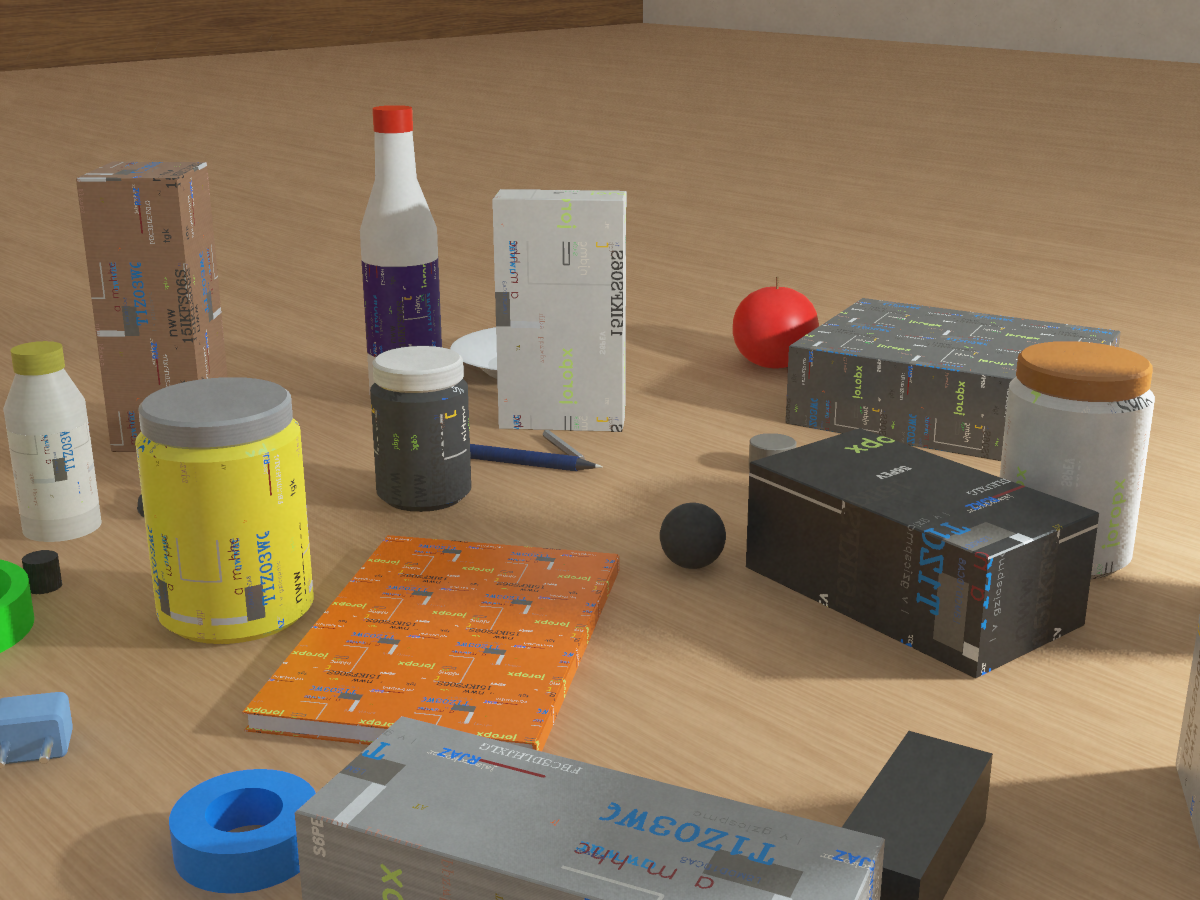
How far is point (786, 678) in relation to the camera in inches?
29.26

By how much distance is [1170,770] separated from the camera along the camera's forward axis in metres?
0.664

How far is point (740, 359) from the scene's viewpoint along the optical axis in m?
1.269

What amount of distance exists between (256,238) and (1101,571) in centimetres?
118.7

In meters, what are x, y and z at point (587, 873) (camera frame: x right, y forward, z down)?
(-0.004, 0.481, 0.142)

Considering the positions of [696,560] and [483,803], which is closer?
[483,803]

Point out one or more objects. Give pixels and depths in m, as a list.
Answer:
- jar (1083, 435): 0.814 m
- pen (530, 458): 1.021 m

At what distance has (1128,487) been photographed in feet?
2.727

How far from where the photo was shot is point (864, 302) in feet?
3.955

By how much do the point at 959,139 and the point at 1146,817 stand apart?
6.583ft

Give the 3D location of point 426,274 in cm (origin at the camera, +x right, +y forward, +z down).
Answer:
(-13.5, 111.9, -13.7)

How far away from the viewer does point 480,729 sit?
2.221 feet

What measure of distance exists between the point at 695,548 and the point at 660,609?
0.159 ft

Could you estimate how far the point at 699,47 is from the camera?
411.5 centimetres

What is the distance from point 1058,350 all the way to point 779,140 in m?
1.679

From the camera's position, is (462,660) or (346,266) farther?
(346,266)

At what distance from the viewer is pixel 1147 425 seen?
2.713 feet

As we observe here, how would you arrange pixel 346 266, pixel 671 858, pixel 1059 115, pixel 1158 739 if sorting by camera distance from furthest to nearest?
pixel 1059 115
pixel 346 266
pixel 1158 739
pixel 671 858
